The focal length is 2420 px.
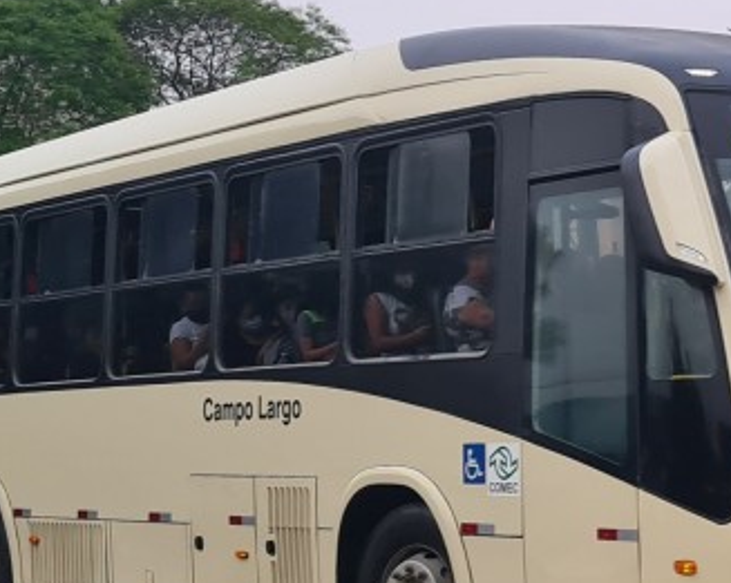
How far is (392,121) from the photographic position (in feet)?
44.5

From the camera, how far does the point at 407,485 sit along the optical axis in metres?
13.0

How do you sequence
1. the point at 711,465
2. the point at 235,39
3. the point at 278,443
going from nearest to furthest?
the point at 711,465, the point at 278,443, the point at 235,39

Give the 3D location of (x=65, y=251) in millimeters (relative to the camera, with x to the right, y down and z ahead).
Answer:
(-2149, -289, 17455)

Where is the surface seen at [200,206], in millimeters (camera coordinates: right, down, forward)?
(-1064, -547, 15623)

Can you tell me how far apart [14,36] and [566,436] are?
38166 millimetres

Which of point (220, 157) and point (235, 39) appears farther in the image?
point (235, 39)

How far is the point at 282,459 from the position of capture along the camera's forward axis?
14334 millimetres

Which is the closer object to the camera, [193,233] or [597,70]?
[597,70]

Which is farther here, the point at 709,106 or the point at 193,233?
the point at 193,233

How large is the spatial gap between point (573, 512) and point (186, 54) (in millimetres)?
49766

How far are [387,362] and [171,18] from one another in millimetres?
48262

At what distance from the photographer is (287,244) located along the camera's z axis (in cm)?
1451

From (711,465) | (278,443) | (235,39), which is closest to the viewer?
(711,465)

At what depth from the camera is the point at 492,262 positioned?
496 inches

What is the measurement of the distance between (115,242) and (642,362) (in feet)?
19.9

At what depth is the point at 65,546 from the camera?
17.2 m

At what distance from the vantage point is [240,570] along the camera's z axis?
1477 centimetres

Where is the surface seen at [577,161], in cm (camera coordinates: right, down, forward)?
(107, -65, 1216)

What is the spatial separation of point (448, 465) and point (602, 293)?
4.77ft

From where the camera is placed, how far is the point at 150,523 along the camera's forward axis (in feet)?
52.2

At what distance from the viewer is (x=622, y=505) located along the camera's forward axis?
11.6 m

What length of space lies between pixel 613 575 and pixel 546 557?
499 mm
